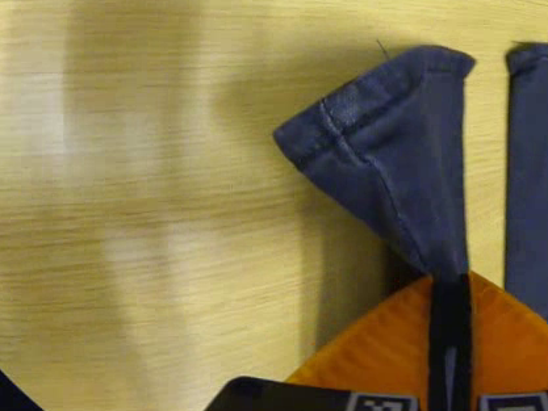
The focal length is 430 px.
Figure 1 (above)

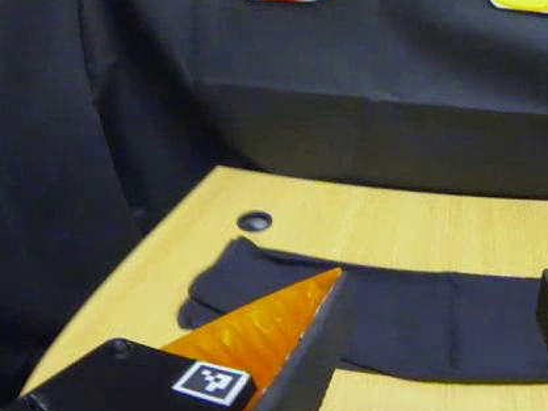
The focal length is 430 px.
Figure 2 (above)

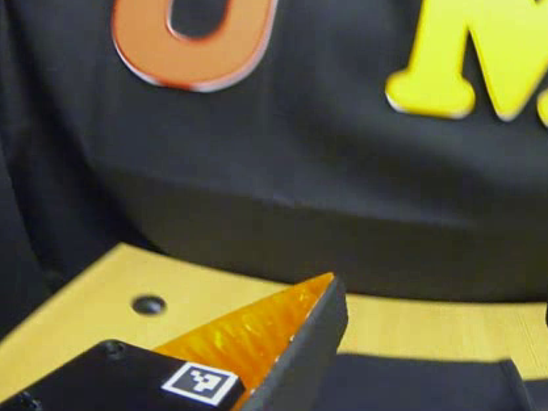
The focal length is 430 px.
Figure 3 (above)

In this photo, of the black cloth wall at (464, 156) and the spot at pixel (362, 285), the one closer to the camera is the black cloth wall at (464, 156).
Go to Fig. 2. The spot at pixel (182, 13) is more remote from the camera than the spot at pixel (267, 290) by 0.138 metres.
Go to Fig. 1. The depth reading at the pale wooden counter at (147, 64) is 0.177 metres.
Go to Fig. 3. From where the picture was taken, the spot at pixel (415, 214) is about 0.546 metres away.
